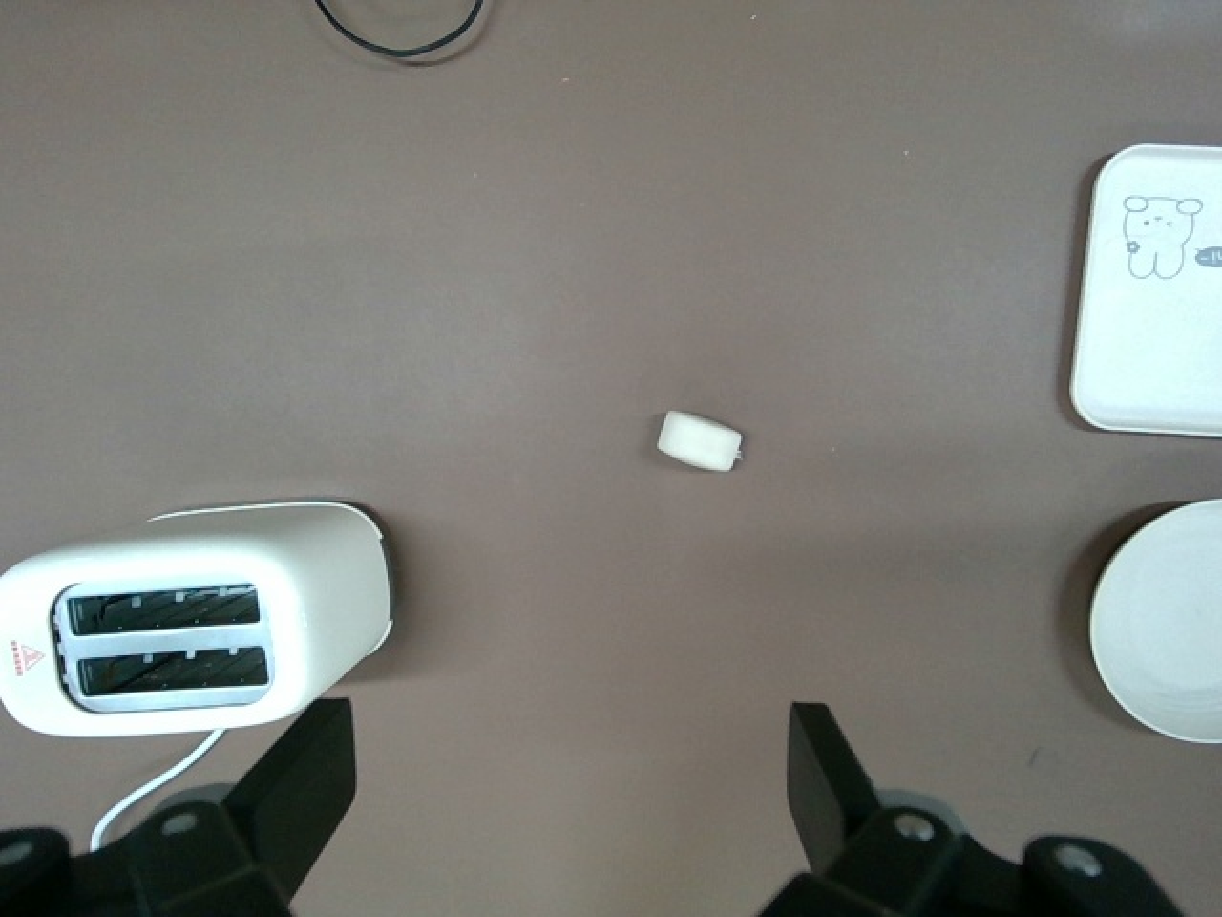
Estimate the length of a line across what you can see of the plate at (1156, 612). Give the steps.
Real size ≈ 17.4 cm
Opposite edges: (1156, 520), (1156, 728)
Size in pixels = 728 - 520 = 208 px
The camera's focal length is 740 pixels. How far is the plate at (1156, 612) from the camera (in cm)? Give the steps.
Depth = focal length * real size / size in pixels = 740 * 17.4 / 208 = 61.9 cm
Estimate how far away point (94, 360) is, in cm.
62.2
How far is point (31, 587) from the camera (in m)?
0.481
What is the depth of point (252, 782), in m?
0.119
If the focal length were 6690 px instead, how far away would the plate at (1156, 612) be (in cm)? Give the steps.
Depth = focal length * real size / size in pixels = 6690 * 17.4 / 208 = 559.6 cm
